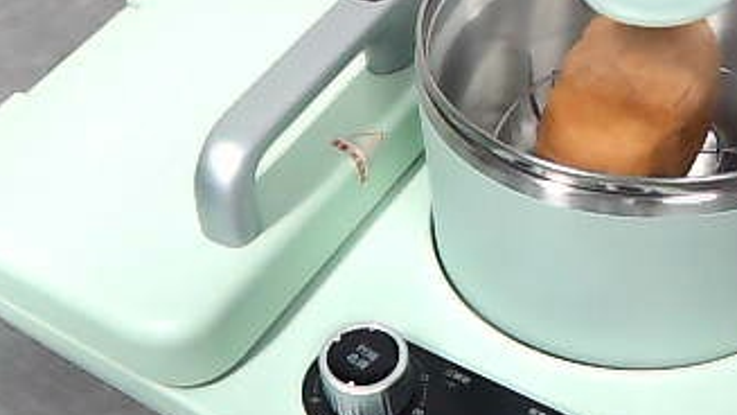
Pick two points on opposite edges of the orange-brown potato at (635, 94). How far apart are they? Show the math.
Real size ≈ 5.2 cm
Edges: (555, 84), (714, 104)
Size in the image = √((714 − 555)² + (104 − 84)²) = 160 px
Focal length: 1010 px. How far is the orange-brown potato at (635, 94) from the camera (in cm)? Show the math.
Distance = focal length × real size / size in the image = 1010 × 5.2 / 160 = 32.8 cm
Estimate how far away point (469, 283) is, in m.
0.384
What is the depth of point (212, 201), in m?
0.383
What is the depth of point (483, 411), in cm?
36.5
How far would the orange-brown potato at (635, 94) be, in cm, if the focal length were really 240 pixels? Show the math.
Distance = focal length × real size / size in the image = 240 × 5.2 / 160 = 7.8 cm
